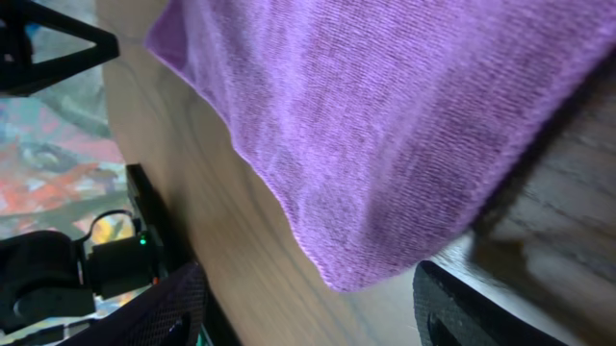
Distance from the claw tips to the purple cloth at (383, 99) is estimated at 0.068 m.
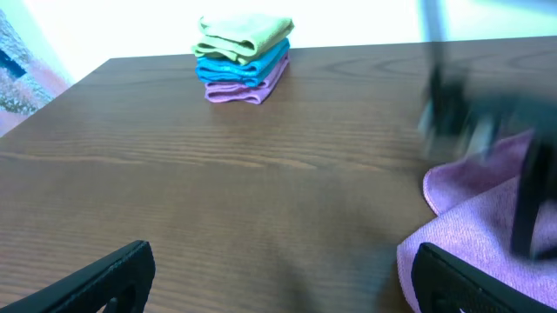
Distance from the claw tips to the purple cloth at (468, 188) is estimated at 0.255 m.
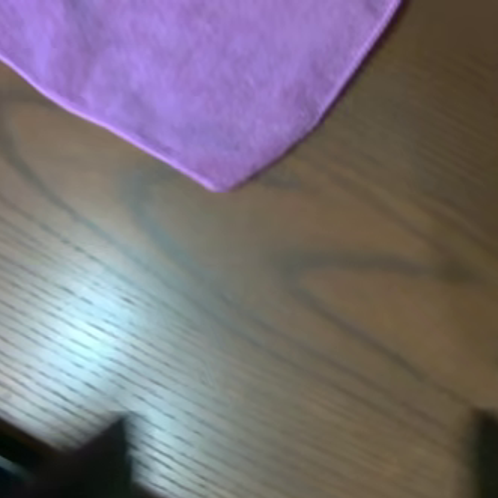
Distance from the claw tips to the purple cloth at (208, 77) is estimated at 0.226 m.
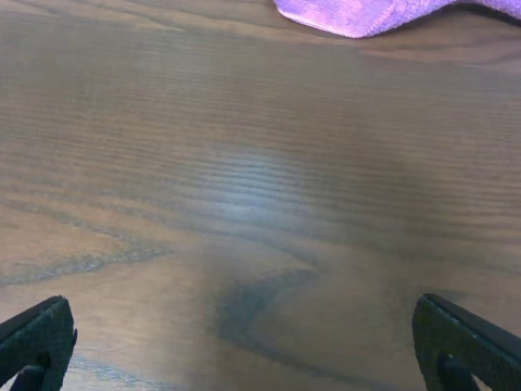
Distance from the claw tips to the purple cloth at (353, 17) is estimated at 0.268 m.
